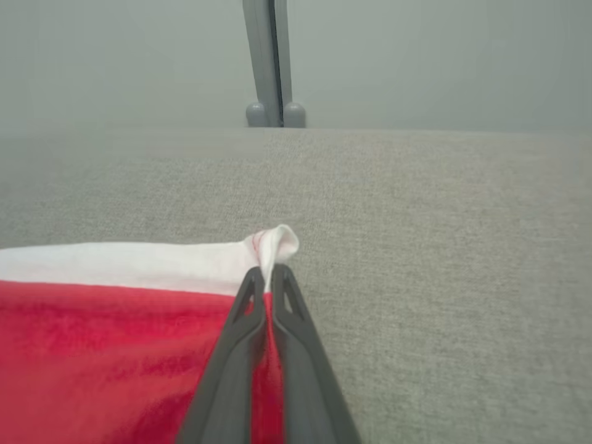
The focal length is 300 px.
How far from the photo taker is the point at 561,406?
107mm

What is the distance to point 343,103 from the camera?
0.568 meters

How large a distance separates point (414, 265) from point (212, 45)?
1.756ft

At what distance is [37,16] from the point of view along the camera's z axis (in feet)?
1.722

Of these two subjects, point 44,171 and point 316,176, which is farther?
point 44,171

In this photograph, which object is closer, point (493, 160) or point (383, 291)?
point (383, 291)

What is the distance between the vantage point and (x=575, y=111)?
515 mm

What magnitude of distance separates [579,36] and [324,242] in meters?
0.530

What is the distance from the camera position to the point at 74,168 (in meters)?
0.239

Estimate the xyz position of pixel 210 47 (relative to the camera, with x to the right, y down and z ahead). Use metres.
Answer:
(-0.148, -0.299, 0.531)

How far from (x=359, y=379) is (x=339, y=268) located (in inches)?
2.08

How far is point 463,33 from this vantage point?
1.534 ft

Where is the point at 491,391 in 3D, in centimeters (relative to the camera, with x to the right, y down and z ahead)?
(7.0, 6.1, 11.1)

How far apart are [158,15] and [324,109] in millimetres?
321

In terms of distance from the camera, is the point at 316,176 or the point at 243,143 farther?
the point at 243,143

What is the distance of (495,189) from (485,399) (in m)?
0.132

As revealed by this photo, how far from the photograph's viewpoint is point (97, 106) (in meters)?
0.645

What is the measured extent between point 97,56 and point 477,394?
745 millimetres

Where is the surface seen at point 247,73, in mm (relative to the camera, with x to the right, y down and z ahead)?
(-88, -264, 557)

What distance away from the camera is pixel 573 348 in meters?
0.123

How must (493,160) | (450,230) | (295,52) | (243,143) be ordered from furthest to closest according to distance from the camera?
1. (295,52)
2. (243,143)
3. (493,160)
4. (450,230)

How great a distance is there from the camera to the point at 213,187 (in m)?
0.207

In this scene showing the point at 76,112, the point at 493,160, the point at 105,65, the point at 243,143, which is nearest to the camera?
the point at 493,160
